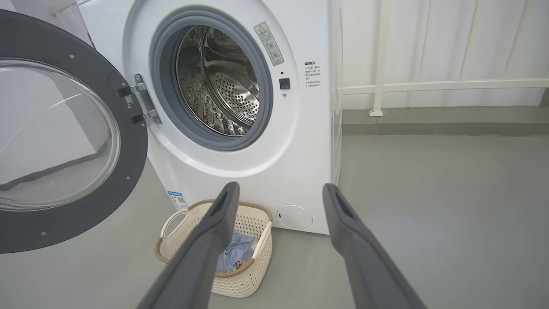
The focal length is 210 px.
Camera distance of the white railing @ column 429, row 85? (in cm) 104.2
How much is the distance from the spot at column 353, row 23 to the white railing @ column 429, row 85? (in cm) 49.2
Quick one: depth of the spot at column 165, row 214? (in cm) 83.8
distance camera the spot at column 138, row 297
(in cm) 53.8
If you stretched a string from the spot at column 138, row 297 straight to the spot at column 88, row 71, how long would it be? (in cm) 56.2
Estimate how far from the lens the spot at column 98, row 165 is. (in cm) 48.2
